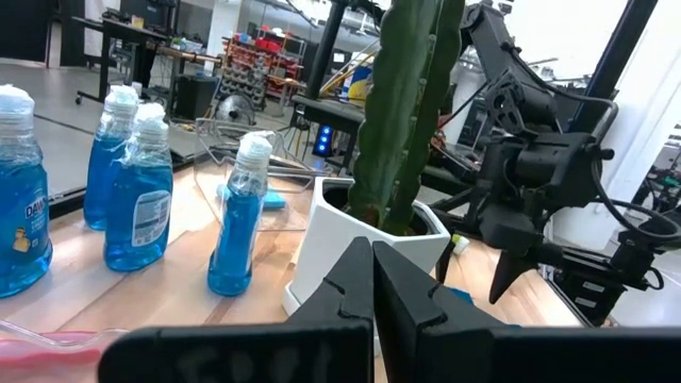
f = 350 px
Would the white cap @ (253,152) slide through a gap that the blue bottle @ (138,213) only barely fits through?
1: yes 2: no
1: yes
A slot cut to match the width of the white cap @ (253,152) is used for the blue bottle @ (138,213). Is the slot too wide or too narrow for it?
1: too narrow 2: too wide
1: too narrow
With a horizontal ruler's zero at the left edge of the photo, which has the larger reading, the white cap @ (253,152) or the blue bottle @ (138,213)?
1: the blue bottle 2: the white cap
2: the white cap
Reading the scene left to right like a line of text, which comes first, the white cap @ (253,152) or the blue bottle @ (138,213)?
1: the white cap 2: the blue bottle
2: the blue bottle
